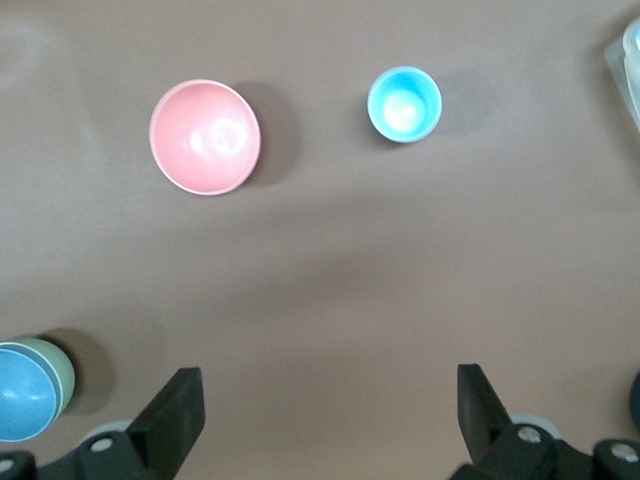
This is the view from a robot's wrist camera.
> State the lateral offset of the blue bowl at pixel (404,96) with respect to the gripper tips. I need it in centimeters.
right: 6.7
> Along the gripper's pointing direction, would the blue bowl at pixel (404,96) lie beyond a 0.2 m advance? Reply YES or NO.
YES.
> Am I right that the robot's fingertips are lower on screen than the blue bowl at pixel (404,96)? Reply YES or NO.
YES.
